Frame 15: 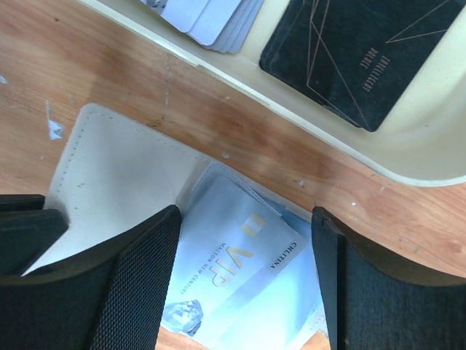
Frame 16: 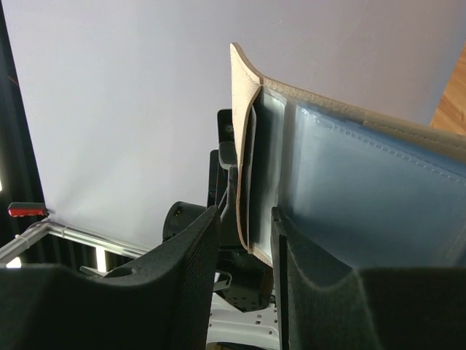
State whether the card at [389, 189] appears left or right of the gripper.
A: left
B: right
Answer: B
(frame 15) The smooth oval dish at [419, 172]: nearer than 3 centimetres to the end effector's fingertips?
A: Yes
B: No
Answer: B
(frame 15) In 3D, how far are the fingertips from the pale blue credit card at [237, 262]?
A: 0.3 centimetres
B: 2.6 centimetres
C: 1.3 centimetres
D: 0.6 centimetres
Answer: B
